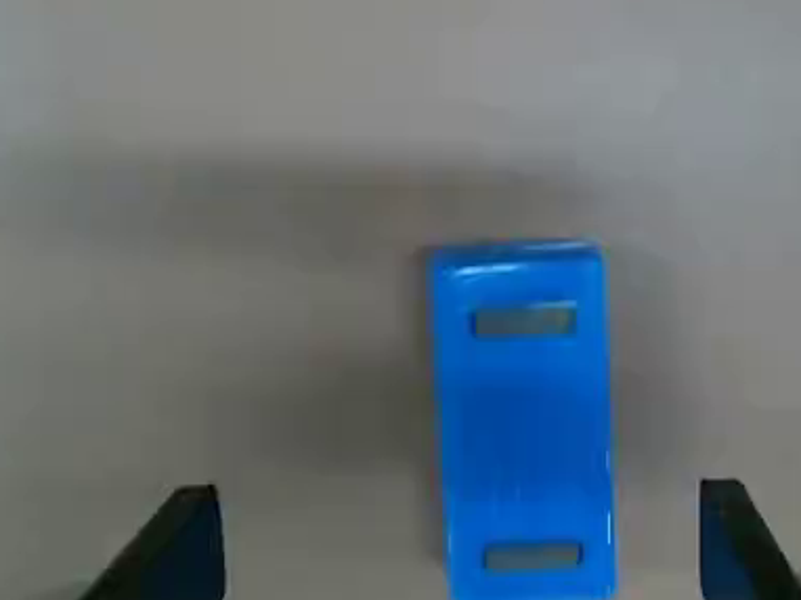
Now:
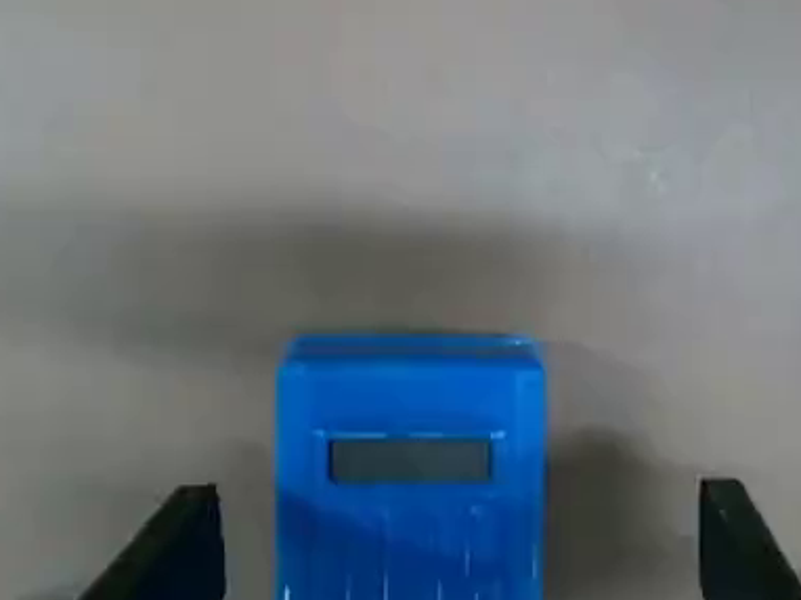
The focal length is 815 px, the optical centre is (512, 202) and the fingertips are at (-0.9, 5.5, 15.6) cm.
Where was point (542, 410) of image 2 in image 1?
[603, 297]
